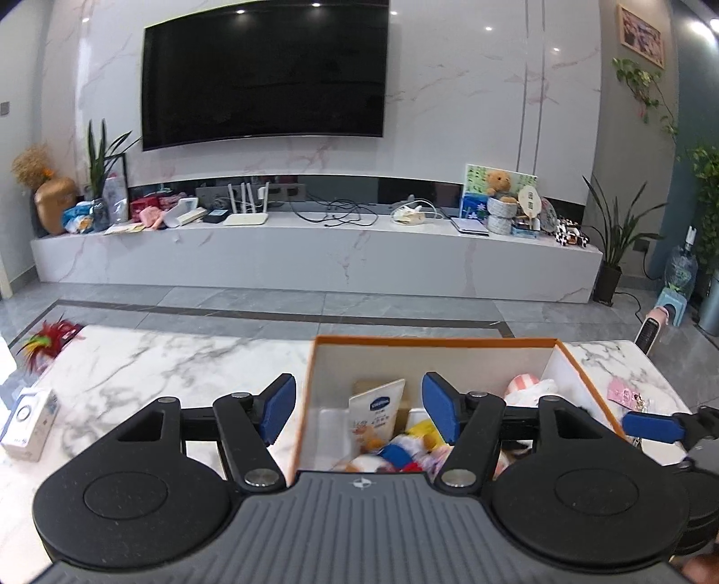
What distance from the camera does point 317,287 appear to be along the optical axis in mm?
1495

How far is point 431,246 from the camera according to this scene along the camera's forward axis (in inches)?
55.14

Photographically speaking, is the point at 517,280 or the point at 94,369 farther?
the point at 517,280

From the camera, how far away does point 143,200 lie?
57.64 inches

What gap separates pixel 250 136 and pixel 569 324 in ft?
5.506

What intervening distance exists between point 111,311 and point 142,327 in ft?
0.959

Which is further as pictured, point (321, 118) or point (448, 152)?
point (448, 152)

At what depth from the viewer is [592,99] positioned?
121.5 cm

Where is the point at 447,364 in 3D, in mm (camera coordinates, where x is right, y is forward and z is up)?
(96, 363, -71)

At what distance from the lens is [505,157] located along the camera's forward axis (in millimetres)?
1422

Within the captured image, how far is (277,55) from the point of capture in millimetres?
1114

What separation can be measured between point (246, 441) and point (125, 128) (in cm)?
196.3

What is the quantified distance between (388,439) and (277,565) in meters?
0.294

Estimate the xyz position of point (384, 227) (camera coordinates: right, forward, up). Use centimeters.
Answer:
(10.1, 141.1, 31.3)

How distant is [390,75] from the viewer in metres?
1.249

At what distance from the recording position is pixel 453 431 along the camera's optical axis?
102 mm

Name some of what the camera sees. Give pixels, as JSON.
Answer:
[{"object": "small white box", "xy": [29, 422]}]
